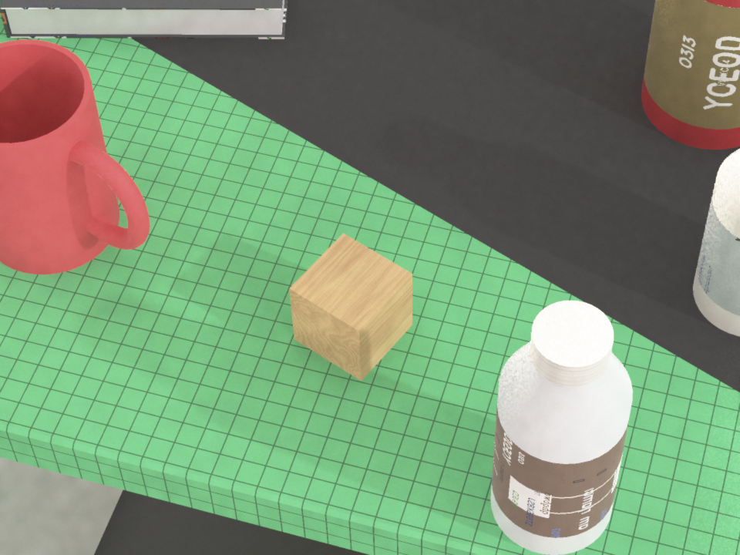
What's the distance to the bottle at x=560, y=432 from the camera position?
1: 32.6 centimetres
2: 62.9 centimetres
2
How much distance lies between the spot at pixel x=103, y=197 and the block at x=351, y=306, point to point?
1: 29.2 centimetres
2: 13.7 centimetres
3: 62.4 centimetres
2
Find the distance between the spot at pixel x=103, y=197 and the camera.
1: 39.6 centimetres
2: 78.3 centimetres
2
Say the depth of the block at x=351, y=306.
1: 141.4 centimetres
2: 73.2 centimetres
3: 37.8 centimetres
4: 19.6 centimetres
2
The spot at pixel x=30, y=30 is further than the spot at pixel x=711, y=263 by how much?
1: 14.5 centimetres
2: 143.0 centimetres
3: 66.7 centimetres
4: 31.1 centimetres
1
Pick the farther one: the mug at x=58, y=166 or the spot at pixel x=637, y=103.
1: the spot at pixel x=637, y=103
2: the mug at x=58, y=166
1
need distance the mug at x=58, y=166 to the bottle at x=560, y=432
1: 12.4 centimetres
2: 5.9 centimetres
3: 26.0 centimetres
4: 54.6 centimetres
3
